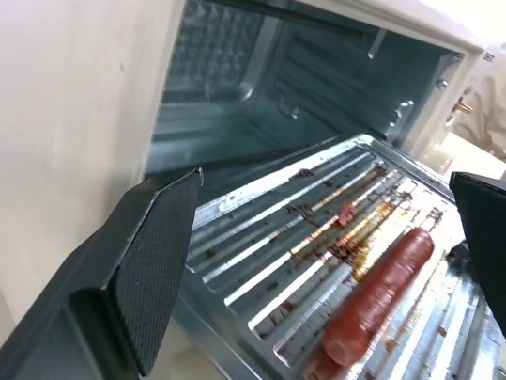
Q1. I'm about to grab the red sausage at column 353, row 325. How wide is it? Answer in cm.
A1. about 1.8 cm

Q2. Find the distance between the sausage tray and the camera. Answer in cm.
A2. about 21.0 cm

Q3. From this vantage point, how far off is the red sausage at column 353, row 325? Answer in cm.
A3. about 15.4 cm

